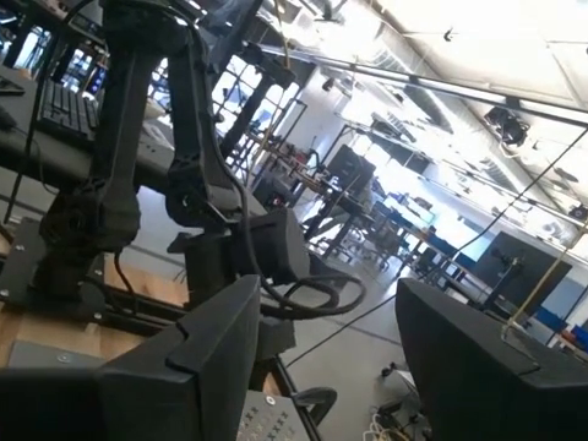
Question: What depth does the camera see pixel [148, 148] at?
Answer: 0.947 m

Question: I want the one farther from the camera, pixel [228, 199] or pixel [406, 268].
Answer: pixel [406, 268]

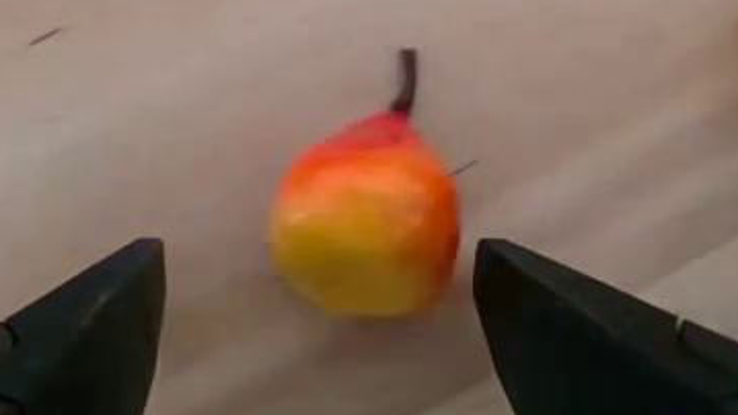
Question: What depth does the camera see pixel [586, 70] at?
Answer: 0.129 m

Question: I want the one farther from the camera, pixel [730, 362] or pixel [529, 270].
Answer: pixel [529, 270]

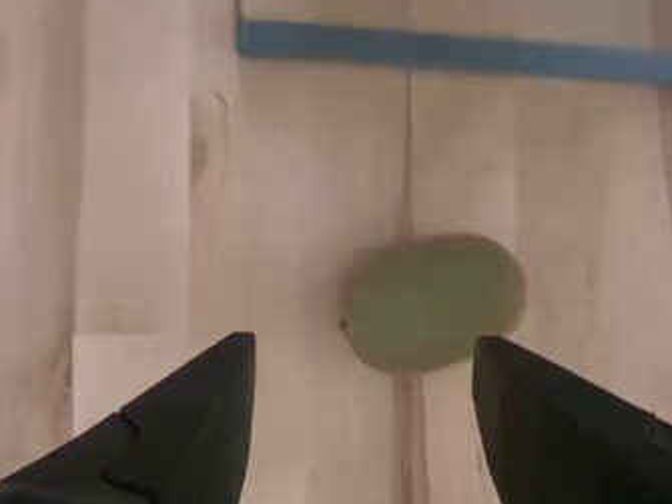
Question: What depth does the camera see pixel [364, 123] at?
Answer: 0.270 m

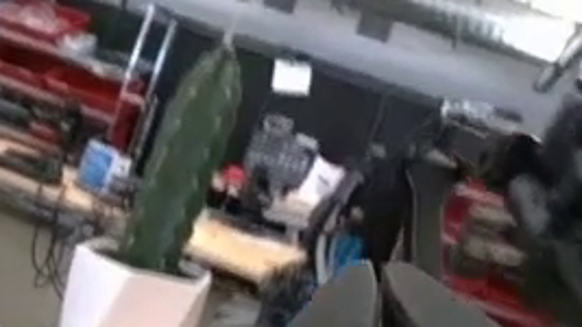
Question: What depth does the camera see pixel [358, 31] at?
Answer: 4.793 m

